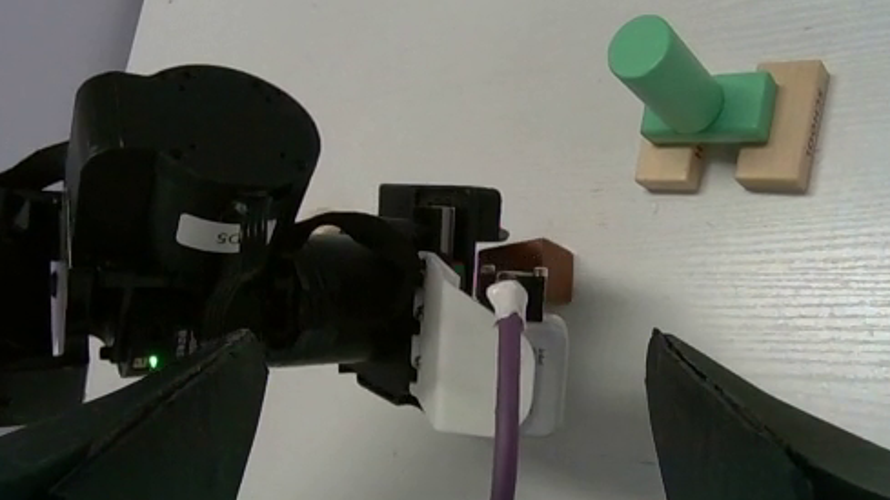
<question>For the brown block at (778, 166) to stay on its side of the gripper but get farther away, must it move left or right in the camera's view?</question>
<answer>Right.</answer>
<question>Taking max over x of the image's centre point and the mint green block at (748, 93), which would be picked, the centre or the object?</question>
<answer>The object.</answer>
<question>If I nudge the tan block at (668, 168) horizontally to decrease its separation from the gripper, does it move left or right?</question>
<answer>Left.</answer>
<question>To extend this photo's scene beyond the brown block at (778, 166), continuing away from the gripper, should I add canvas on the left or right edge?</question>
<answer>Right.</answer>
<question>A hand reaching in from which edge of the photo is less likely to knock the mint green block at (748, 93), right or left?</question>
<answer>Left.</answer>
